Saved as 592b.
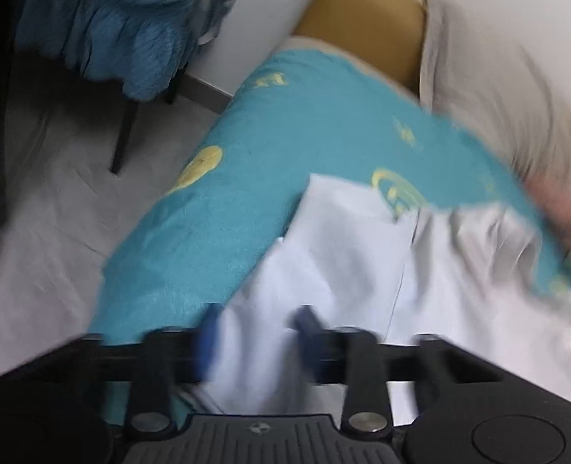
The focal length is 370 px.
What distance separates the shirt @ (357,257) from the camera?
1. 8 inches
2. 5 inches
1.
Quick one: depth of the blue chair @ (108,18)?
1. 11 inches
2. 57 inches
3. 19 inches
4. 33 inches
3.
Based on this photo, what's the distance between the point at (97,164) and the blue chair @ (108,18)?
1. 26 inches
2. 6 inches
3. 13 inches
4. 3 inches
3.
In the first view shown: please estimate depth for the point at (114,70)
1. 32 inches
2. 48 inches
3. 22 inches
3.
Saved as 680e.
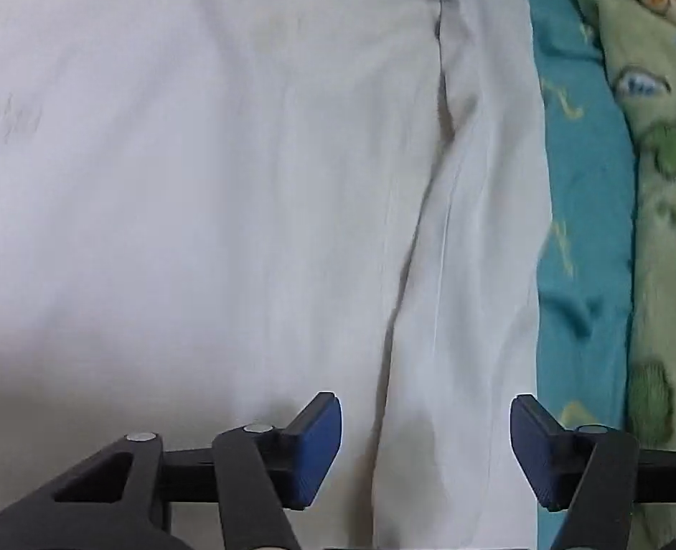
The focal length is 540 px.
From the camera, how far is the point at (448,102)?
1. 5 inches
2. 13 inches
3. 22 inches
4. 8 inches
2.
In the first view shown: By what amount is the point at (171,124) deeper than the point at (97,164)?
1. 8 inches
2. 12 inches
1.
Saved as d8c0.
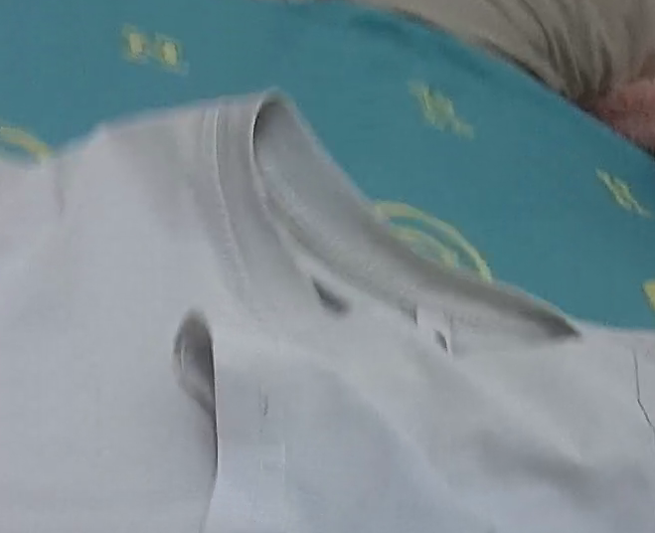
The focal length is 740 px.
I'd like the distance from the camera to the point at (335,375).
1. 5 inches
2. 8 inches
2.
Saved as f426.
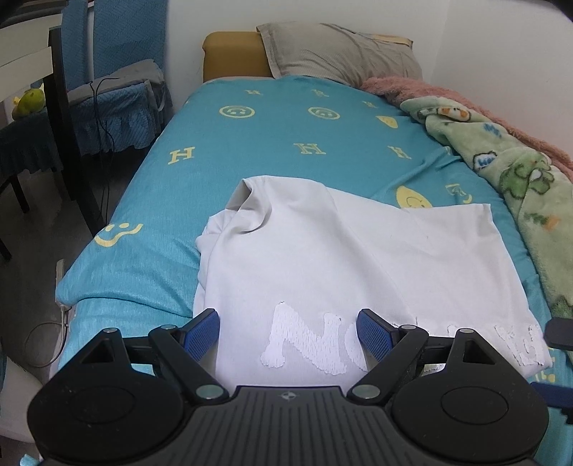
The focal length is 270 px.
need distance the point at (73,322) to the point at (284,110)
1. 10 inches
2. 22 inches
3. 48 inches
2.
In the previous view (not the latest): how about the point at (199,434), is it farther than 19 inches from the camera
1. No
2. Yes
1.
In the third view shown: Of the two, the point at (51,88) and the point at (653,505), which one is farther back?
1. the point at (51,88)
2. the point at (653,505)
1.
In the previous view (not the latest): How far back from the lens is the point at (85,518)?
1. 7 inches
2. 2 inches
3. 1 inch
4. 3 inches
1.
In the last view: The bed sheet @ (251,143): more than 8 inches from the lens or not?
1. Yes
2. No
1.
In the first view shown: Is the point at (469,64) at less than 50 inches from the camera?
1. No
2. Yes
2.
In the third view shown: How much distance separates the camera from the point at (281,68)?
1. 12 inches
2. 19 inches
2.
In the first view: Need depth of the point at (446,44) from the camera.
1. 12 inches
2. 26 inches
2.
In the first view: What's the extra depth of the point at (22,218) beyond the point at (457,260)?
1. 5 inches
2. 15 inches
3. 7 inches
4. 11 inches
4.
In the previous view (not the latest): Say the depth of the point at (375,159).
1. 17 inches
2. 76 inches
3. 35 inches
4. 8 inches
1.
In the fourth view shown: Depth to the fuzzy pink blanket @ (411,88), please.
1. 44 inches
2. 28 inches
2.
